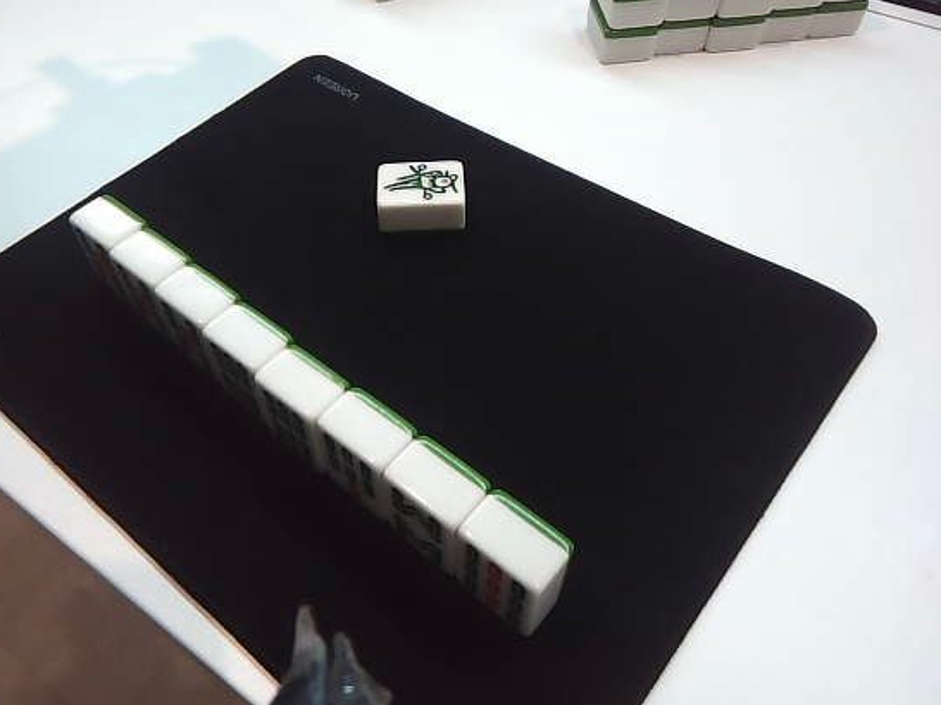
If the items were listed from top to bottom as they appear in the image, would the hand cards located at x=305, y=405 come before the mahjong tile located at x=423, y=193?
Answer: no
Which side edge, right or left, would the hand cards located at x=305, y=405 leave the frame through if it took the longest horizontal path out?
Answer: right
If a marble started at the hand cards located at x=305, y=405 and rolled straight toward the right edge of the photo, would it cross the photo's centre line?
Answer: yes
